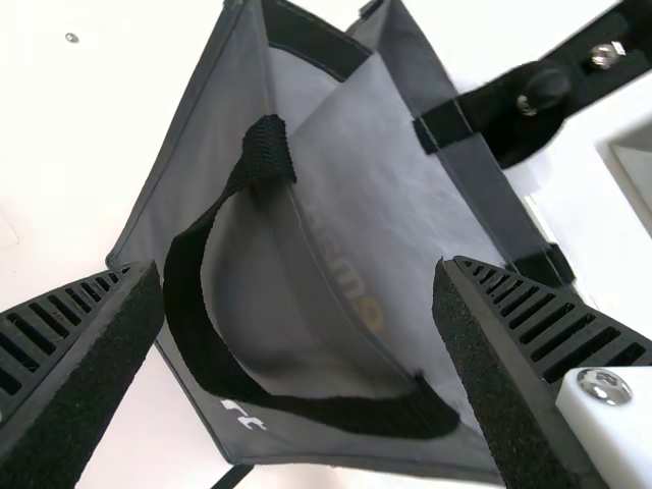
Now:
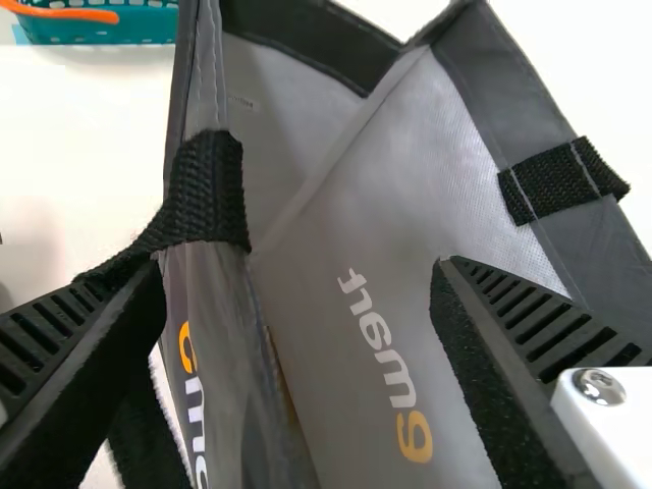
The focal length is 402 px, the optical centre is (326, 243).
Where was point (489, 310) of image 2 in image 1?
on the gripper
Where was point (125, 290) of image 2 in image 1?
on the gripper
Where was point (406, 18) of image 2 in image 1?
out of view
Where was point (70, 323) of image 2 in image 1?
on the gripper
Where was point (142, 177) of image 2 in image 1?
out of view
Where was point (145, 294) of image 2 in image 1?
on the gripper
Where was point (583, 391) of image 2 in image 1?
on the gripper
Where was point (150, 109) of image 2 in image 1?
out of view
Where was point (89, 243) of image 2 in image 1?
out of view
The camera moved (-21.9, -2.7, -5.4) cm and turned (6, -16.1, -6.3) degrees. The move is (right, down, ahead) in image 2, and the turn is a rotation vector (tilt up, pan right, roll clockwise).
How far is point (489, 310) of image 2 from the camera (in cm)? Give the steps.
Match in image 1: it moves with the camera, so can't triangulate
Depth by eye ≈ 8.9 cm
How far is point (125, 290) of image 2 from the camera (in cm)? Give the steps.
Match in image 1: it moves with the camera, so can't triangulate
Depth by eye ≈ 9.7 cm
